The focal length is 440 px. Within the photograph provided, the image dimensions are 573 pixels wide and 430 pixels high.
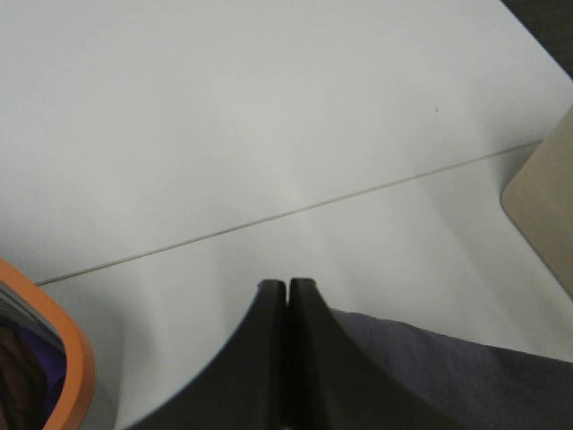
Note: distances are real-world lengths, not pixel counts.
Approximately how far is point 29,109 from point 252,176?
0.966 ft

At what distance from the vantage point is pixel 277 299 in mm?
103

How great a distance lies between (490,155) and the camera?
0.631m

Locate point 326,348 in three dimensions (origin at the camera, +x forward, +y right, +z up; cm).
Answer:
(8.3, 0.8, -2.9)

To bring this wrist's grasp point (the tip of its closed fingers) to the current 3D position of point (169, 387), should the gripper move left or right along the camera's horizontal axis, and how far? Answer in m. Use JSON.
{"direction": "left", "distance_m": 0.108}

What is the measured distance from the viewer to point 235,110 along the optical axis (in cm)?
61.1

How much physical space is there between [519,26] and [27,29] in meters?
0.810

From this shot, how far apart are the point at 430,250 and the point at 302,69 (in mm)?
327

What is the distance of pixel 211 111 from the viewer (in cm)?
60.5

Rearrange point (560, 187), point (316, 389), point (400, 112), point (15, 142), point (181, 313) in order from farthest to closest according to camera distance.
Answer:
point (400, 112) > point (15, 142) > point (560, 187) > point (181, 313) > point (316, 389)

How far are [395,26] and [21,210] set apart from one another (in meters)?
0.624

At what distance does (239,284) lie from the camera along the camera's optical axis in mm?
481

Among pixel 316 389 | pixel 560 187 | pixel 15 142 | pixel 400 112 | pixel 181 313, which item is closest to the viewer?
pixel 316 389

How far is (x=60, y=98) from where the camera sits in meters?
0.581

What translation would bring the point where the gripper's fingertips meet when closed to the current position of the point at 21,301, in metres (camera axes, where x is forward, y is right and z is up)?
(0.164, -0.168, -0.036)

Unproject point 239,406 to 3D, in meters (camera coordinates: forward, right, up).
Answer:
(0.064, -0.007, -0.030)

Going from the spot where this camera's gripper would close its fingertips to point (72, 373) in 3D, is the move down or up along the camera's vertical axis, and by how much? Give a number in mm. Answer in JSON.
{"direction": "down", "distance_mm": 64}

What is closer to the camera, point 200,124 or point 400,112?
point 200,124

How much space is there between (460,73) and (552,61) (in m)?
0.186

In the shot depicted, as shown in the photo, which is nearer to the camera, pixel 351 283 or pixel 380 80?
pixel 351 283

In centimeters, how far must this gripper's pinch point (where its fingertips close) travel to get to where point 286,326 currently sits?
1.9

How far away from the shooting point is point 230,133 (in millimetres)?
589

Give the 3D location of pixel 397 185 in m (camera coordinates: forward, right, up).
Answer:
(0.580, 0.147, 0.013)

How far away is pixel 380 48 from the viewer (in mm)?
721

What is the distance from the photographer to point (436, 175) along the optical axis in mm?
598

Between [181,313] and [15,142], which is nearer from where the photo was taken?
[181,313]

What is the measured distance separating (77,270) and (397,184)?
1.296 feet
